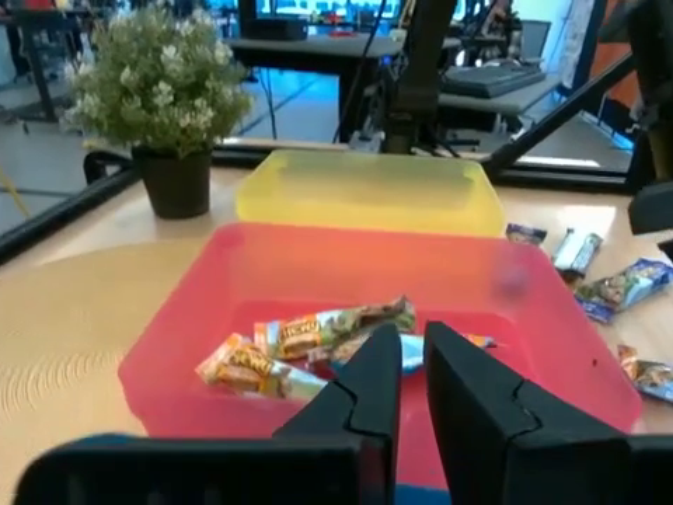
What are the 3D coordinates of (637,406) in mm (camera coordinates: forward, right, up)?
(198, 138, -71)

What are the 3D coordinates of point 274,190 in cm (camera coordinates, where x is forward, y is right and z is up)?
(53.5, -7.2, 7.2)

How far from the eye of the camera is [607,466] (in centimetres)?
3.7

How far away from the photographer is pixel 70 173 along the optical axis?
115.77 inches

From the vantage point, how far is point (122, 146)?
19.42 inches

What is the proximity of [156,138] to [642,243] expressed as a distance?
0.551 metres

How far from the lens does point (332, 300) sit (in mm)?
381

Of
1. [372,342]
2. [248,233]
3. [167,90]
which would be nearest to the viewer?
[372,342]

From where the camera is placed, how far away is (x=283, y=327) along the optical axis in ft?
1.114

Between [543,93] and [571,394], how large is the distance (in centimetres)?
100.9

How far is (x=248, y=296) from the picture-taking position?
1.280ft

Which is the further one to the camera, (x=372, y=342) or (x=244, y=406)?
(x=244, y=406)

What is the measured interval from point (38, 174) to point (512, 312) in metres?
3.293

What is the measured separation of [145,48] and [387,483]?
0.481 m

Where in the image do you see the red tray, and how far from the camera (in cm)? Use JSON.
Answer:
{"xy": [180, 349], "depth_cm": 28.2}

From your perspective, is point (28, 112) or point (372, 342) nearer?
point (372, 342)

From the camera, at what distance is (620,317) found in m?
0.376

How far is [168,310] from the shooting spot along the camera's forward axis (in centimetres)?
27.4
